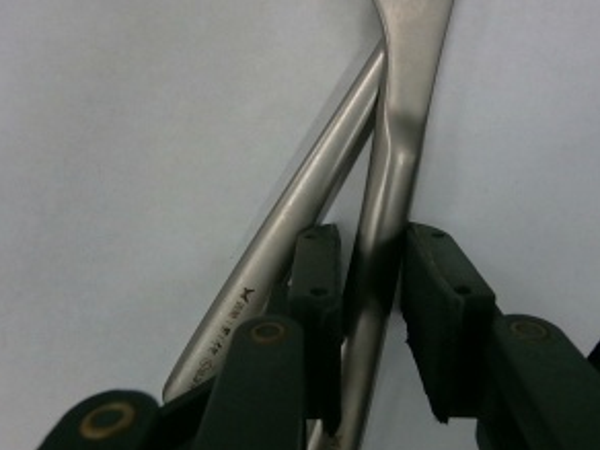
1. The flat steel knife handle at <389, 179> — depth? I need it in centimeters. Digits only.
9
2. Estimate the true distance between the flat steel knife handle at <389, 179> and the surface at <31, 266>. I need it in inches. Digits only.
4
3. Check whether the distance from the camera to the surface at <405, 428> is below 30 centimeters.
Yes.
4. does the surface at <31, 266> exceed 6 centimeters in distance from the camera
Yes.
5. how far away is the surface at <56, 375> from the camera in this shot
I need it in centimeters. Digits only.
12
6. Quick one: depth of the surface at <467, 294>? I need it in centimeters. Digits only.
7
